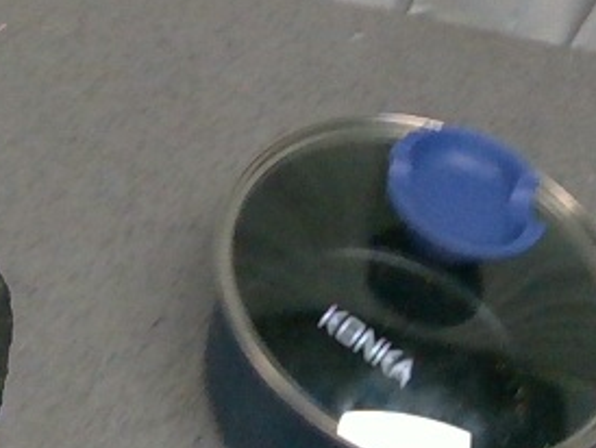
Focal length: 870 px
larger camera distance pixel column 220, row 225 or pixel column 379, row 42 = pixel column 379, row 42
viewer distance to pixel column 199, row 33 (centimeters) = 56.3
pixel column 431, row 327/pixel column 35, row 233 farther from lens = pixel column 35, row 233
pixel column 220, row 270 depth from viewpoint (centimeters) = 32.2
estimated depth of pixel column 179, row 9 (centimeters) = 57.5
